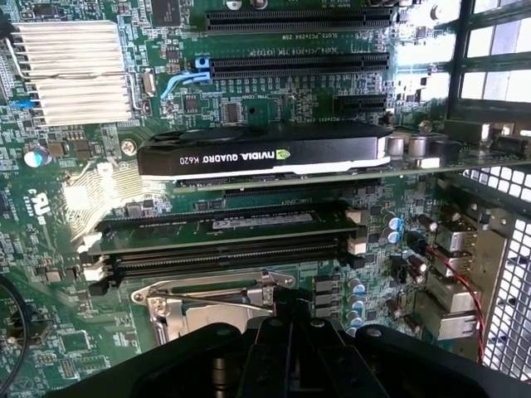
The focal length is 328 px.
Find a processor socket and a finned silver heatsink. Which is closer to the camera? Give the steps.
Processor socket: at (208, 298), depth ≈ 20.2 cm
Finned silver heatsink: at (70, 71), depth ≈ 14.8 cm
Depths: 14.8 < 20.2
Closer: finned silver heatsink
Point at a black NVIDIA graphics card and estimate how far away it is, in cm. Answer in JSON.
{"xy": [266, 151], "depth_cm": 10.9}
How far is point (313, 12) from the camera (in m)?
0.151
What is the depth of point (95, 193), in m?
0.177
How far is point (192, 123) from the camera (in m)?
0.171
